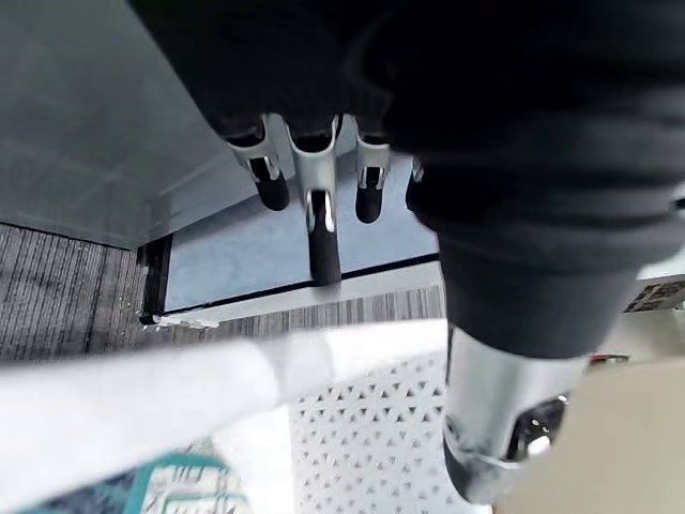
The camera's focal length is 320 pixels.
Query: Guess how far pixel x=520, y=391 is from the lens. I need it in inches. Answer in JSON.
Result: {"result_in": 3.4}
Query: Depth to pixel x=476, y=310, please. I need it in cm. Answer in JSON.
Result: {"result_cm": 7.8}
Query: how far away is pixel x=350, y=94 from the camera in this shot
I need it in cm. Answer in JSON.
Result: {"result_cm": 6.5}
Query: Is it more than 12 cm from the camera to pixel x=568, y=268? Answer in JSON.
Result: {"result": false}
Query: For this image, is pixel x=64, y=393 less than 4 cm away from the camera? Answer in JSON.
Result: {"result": false}
